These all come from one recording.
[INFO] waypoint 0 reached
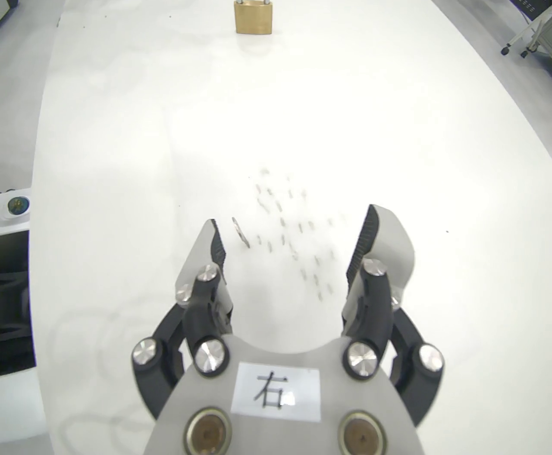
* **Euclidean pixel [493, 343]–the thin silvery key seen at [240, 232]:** 9.0in
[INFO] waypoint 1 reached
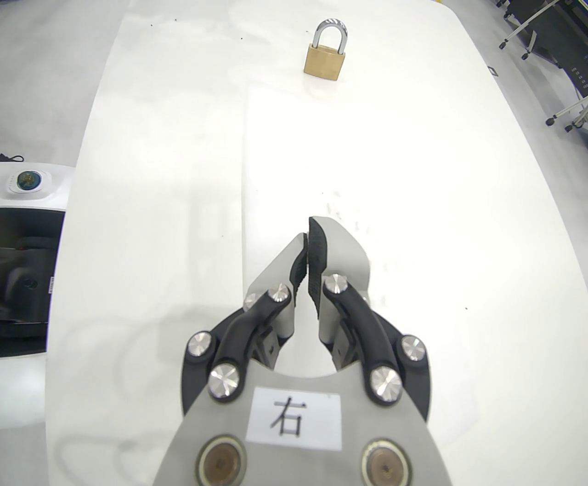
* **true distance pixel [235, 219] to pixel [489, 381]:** 10.7in
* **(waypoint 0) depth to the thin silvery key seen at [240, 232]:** 6.5in
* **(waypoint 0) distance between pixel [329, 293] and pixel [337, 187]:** 3.6in
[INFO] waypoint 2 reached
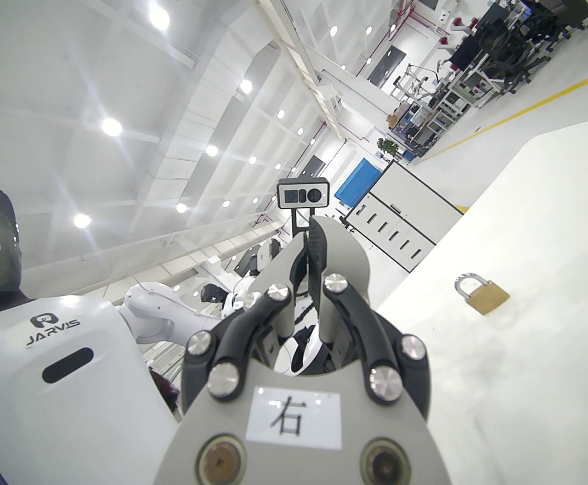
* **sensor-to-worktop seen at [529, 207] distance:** 13.6in
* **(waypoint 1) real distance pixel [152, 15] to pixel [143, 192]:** 10.7in
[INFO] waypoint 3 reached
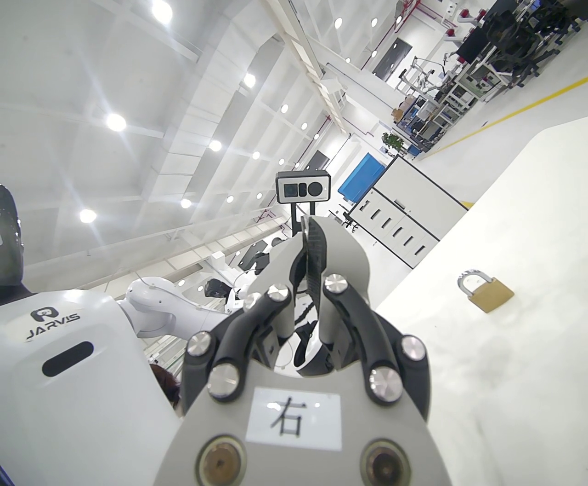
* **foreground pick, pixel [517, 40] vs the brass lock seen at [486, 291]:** The brass lock seen at [486, 291]
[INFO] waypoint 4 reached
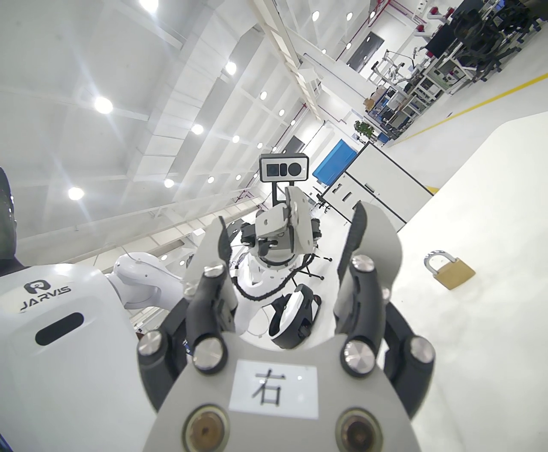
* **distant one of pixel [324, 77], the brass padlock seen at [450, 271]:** Pixel [324, 77]
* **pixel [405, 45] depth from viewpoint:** 191.9in
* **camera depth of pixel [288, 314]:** 70.1in
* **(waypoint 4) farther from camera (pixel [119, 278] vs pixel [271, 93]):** Pixel [271, 93]
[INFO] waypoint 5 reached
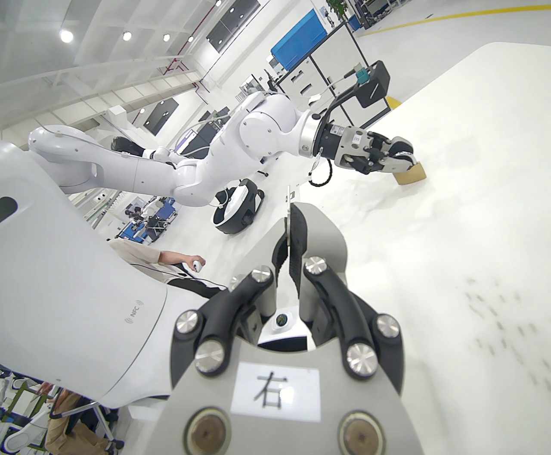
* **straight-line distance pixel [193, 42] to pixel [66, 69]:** 121.0in
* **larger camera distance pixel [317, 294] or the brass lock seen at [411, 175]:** The brass lock seen at [411, 175]
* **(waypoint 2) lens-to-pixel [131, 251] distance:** 151.5in
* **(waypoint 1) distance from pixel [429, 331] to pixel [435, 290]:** 1.6in
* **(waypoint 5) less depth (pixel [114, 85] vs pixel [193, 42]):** Pixel [114, 85]
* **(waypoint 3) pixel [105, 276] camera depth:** 145.1in
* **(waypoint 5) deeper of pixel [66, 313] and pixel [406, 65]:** Pixel [406, 65]
